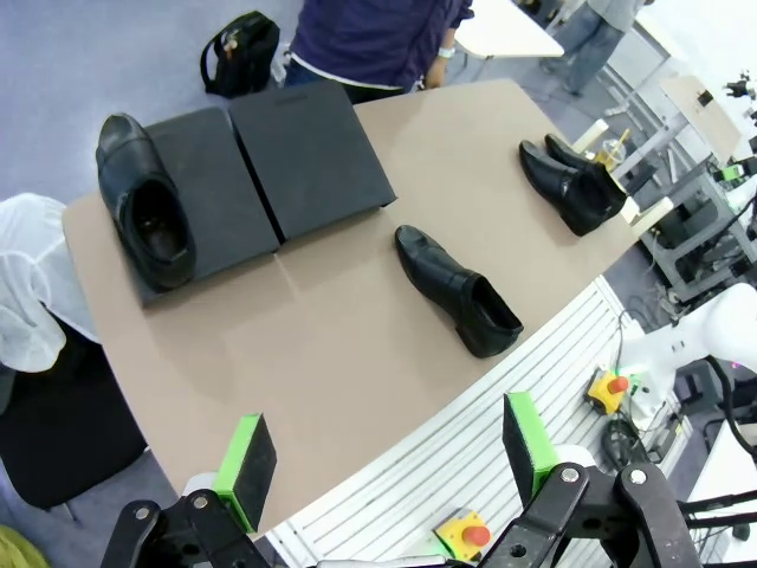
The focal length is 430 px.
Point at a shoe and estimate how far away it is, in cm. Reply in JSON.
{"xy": [487, 326], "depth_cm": 64.3}
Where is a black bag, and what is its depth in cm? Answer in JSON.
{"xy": [245, 44], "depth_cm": 164.7}
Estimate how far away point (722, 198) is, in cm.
178.1
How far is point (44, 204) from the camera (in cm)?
67.1
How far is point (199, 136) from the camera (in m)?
0.58
